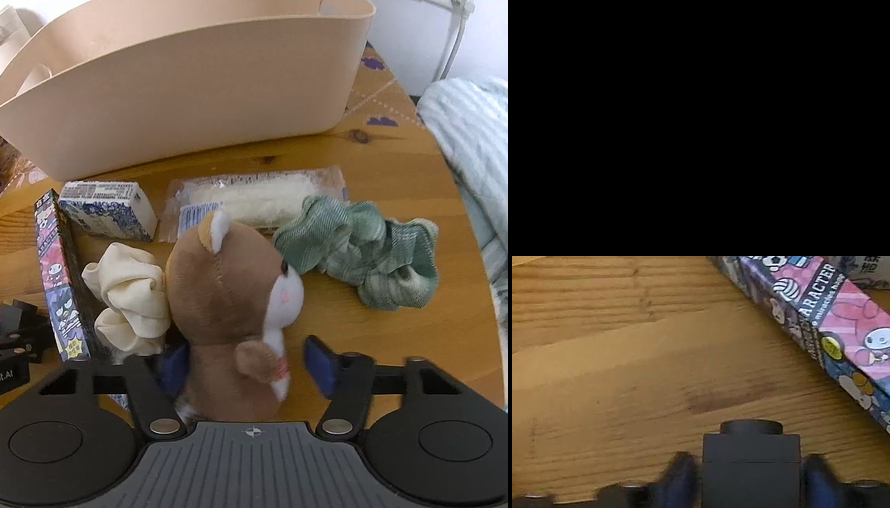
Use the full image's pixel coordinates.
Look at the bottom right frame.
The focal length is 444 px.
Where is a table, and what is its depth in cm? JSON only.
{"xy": [545, 350], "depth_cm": 18.1}
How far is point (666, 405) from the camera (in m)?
0.175
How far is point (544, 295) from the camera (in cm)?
18.9
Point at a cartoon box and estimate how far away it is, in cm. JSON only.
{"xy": [847, 350], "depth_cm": 14.9}
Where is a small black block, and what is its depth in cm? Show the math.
Position in the image: (750, 498)
Edges: (700, 486), (802, 486)
Size in the image = 802 - 700 = 102 px
True size ≈ 3.0 cm
Depth = focal length · true size / size in the image = 444 · 3.0 / 102 = 13.1 cm
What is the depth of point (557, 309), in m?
0.187
